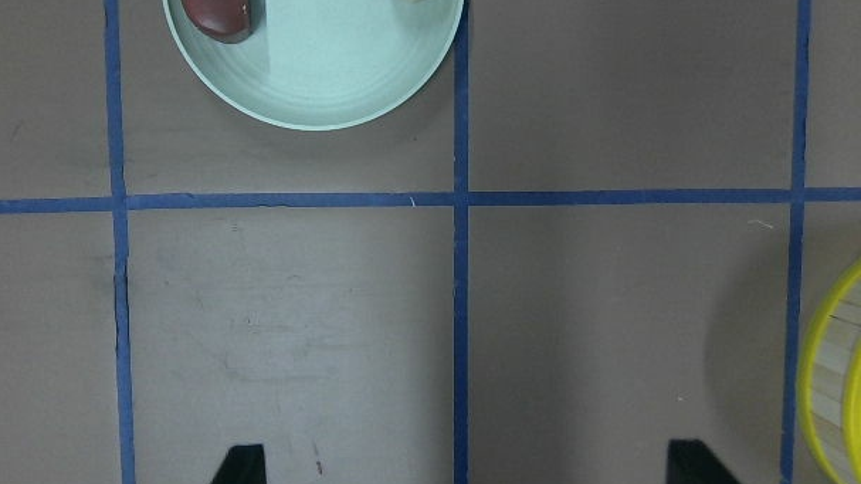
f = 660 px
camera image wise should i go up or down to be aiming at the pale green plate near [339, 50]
Move the hand up.

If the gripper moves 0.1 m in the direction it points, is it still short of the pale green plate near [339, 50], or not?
yep

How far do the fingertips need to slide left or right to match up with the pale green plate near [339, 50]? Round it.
0.06 m left, roughly.

